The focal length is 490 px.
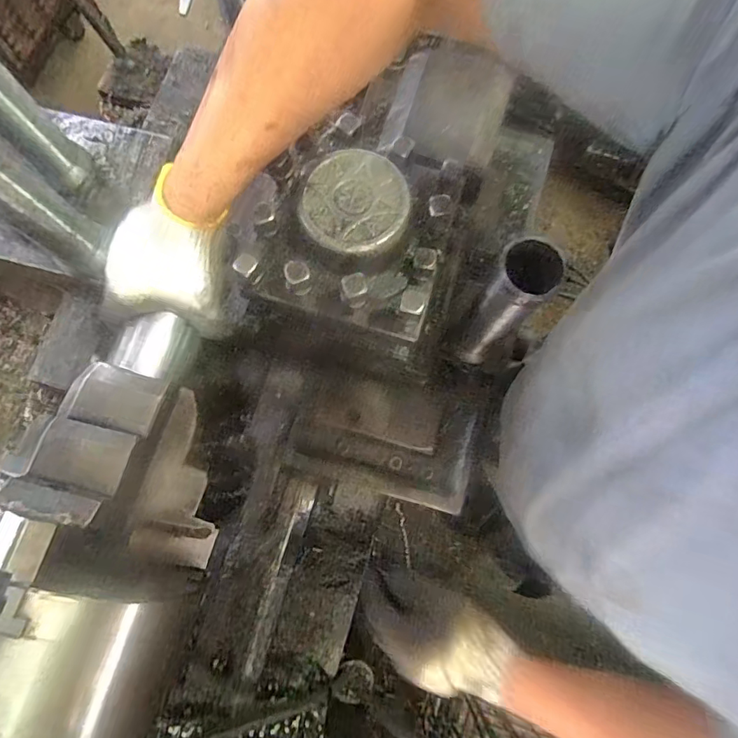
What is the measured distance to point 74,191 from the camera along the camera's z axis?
51.7cm

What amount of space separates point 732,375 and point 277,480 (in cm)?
44.8

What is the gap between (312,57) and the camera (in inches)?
10.95

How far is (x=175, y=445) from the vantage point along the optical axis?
1.337 ft

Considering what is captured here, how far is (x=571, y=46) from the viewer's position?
228 millimetres

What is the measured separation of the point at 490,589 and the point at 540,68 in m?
0.649

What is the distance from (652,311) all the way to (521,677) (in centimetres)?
32.4

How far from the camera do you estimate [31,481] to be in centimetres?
31.9

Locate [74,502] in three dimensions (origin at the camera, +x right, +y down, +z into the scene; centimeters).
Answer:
(-18.9, 8.6, 31.3)

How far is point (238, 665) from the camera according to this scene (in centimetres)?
48.5

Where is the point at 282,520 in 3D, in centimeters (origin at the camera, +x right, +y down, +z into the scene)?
(-9.6, 16.6, 53.8)

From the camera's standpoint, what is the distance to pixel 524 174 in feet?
2.021

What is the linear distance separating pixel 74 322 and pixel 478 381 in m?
0.459

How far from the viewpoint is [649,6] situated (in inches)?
7.99

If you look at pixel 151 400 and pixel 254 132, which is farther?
pixel 151 400

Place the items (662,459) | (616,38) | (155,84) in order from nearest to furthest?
(616,38), (662,459), (155,84)

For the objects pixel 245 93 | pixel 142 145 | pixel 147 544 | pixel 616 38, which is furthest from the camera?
pixel 142 145

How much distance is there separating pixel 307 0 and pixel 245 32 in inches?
1.53

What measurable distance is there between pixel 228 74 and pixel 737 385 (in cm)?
31.5

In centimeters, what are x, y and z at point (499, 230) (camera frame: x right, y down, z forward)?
(15.7, -16.7, 59.0)

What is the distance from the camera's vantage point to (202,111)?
12.10 inches

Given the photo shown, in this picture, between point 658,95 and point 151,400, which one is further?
point 151,400

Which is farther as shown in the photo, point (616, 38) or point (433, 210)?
point (433, 210)
